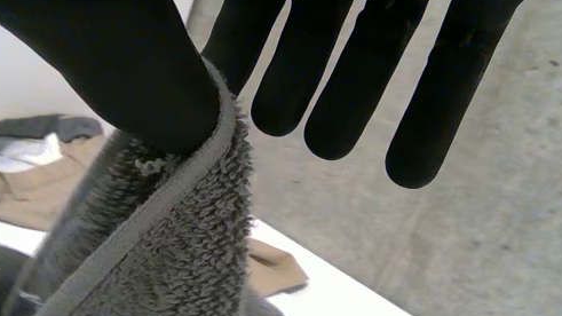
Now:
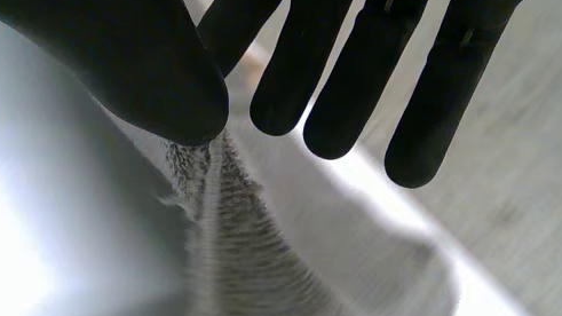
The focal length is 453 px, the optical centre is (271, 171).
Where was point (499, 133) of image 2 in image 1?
[502, 267]
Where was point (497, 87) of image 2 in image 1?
[487, 230]
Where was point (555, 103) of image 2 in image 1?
[538, 236]
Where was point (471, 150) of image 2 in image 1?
[483, 284]
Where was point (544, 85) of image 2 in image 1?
[524, 223]
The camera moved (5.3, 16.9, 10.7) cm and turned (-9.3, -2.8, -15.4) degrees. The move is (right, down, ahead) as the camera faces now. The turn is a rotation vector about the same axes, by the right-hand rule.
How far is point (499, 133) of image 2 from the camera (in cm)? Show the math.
Same point in image 1: (502, 267)
Lens distortion: small
With the camera's turn undone = (502, 267) rotated by (9.3, 2.8, 15.4) degrees = (498, 254)
Disparity in y = 254 - 133 = 121 px
Pixels from centre = 254 - 171 = 83 px
Depth = (focal length × move down - pixels from centre × move ahead) / disparity = (453 × 16.9 - 83 × 10.7) / 121 = (7655.7 - 888.1) / 121 = 6767.6 / 121 = 55.9 cm
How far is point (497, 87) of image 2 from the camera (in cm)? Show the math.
Same point in image 1: (487, 230)
Lens distortion: small
With the camera's turn undone = (487, 230) rotated by (9.3, 2.8, 15.4) degrees = (496, 216)
Disparity in y = 216 - 87 = 129 px
Pixels from centre = 216 - 171 = 45 px
Depth = (focal length × move down - pixels from centre × move ahead) / disparity = (453 × 16.9 - 45 × 10.7) / 129 = (7655.7 - 481.5) / 129 = 7174.2 / 129 = 55.6 cm
